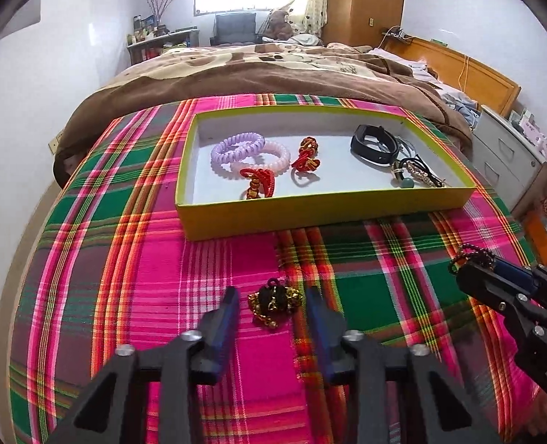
Pixel (392,246) vs pixel (174,307): is the first one farther from the camera?

yes

Work out how far pixel (108,330) is from the camera's viewpoint. [mm] Just the number.

101

Estimate the real-world distance between pixel (392,246) and pixel (358,124). [mm] Just the number.

179

Straight-line distance, pixel (108,330) to pixel (174,307)? [mm] Just the number.

51

I want to know how far pixel (333,236) is from the camera. [mm] Just the number.

157

